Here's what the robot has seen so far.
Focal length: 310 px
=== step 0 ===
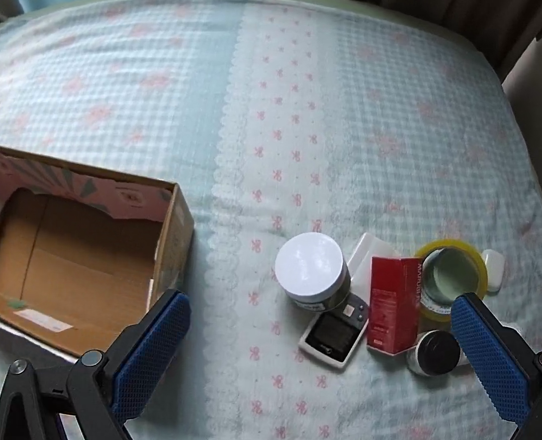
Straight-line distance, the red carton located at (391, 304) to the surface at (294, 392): 14.2 cm.
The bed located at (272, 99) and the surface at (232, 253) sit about 23.1 cm from each other.
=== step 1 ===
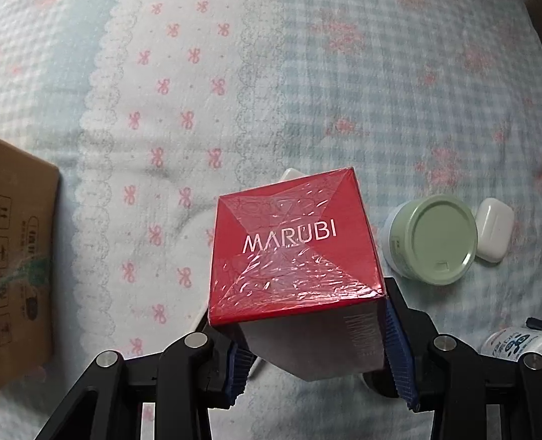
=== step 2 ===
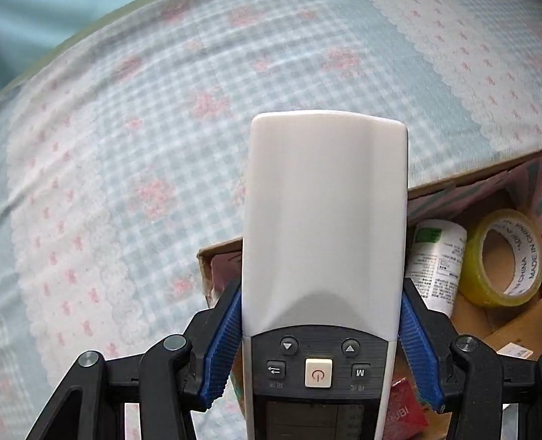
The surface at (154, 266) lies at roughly 29.0 cm from the camera.
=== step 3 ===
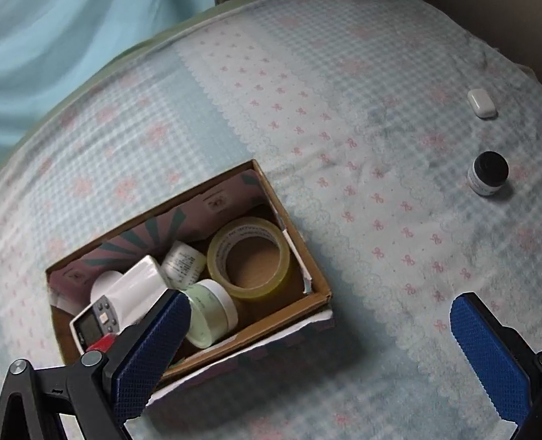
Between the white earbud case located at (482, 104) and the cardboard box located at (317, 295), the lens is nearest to the cardboard box.
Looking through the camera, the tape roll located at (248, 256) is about 39.1 cm away.
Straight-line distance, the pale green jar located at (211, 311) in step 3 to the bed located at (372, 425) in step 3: 22.3 cm.
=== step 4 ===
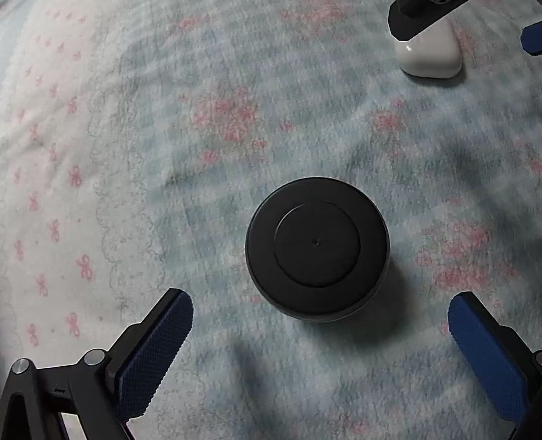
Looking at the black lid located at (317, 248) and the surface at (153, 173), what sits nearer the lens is the black lid located at (317, 248).
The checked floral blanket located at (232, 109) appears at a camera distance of 16.9 cm.
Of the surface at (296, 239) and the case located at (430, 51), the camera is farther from the case located at (430, 51).
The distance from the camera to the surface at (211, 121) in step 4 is 16.8 cm.
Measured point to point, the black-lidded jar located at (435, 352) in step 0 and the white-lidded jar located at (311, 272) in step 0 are 16.8 cm apart.
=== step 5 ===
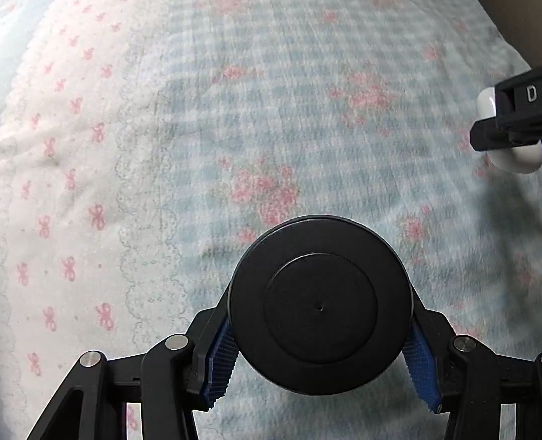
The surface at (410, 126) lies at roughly 19.7 cm from the camera.
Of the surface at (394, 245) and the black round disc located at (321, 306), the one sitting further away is the surface at (394, 245).
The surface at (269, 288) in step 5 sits 8.0 cm from the camera.
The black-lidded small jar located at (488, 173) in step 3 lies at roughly 33.9 cm from the camera.
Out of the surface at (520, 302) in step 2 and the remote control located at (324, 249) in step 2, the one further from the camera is the surface at (520, 302) in step 2.
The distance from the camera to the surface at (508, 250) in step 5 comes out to 16.7 cm.
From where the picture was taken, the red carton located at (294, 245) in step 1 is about 7.6 cm away.
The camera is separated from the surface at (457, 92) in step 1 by 25.5 cm.
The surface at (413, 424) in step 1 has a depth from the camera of 21.9 cm.
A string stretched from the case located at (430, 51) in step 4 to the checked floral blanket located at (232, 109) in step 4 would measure 12.4 cm.
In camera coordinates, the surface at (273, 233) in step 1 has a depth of 8.1 cm.
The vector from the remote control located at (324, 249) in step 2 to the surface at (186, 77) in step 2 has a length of 33.4 cm.
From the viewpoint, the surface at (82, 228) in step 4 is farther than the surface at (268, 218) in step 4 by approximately 5.4 cm.
